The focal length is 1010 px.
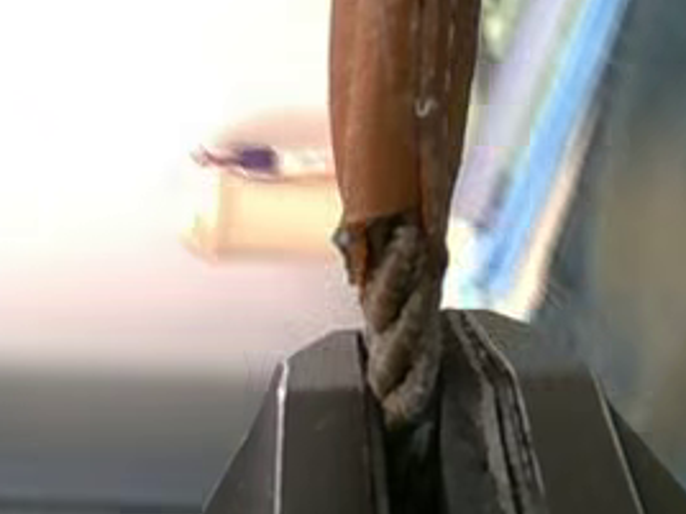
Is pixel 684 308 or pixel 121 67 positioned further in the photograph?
pixel 121 67

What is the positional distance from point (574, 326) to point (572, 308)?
10 mm

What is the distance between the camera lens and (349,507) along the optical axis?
0.064m

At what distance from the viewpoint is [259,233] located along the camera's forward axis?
79.6 centimetres

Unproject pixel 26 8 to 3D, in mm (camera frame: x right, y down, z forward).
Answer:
(-225, -176, 723)

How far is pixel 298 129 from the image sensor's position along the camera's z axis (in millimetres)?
795

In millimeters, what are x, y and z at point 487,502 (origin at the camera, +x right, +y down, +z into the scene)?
(10, 16, 65)

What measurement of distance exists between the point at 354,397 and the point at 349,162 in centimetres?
1.7

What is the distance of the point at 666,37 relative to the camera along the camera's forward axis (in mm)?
402

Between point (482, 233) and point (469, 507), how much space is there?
564 millimetres

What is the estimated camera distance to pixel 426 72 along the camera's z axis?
0.070m

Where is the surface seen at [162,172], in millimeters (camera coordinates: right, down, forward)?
(-147, -69, 820)

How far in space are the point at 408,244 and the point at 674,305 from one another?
33.2 cm

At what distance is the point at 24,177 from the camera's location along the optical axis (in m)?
0.823

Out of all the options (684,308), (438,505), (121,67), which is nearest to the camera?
(438,505)

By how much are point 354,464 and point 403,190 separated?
0.019 m

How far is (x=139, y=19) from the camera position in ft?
2.390

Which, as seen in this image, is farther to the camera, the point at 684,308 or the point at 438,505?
the point at 684,308

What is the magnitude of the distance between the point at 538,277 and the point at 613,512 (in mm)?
492

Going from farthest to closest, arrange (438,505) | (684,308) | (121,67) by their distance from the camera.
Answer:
1. (121,67)
2. (684,308)
3. (438,505)

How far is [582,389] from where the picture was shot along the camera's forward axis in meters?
0.073

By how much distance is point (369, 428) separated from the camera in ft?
0.231

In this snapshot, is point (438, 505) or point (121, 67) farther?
point (121, 67)
